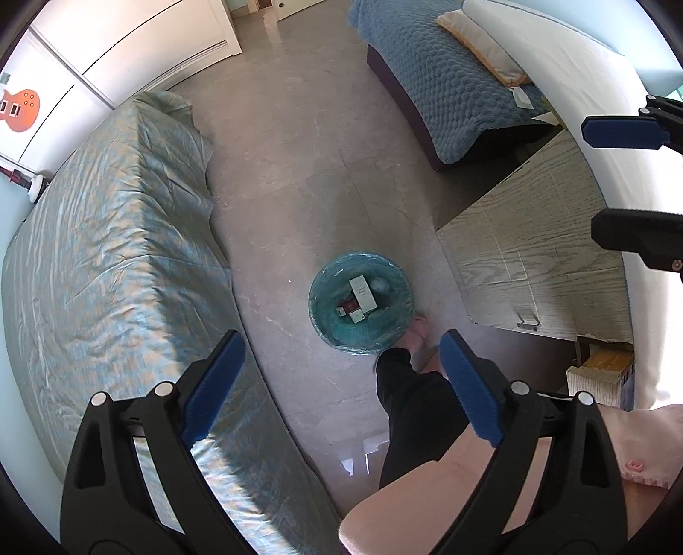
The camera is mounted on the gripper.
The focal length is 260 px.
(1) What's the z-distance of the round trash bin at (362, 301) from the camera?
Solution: roughly 73.9 cm
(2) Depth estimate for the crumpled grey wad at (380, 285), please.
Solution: roughly 76.1 cm
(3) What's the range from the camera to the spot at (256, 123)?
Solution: roughly 88.2 cm
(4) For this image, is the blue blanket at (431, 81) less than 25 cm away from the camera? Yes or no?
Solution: no
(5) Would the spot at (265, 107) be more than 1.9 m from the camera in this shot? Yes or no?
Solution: no
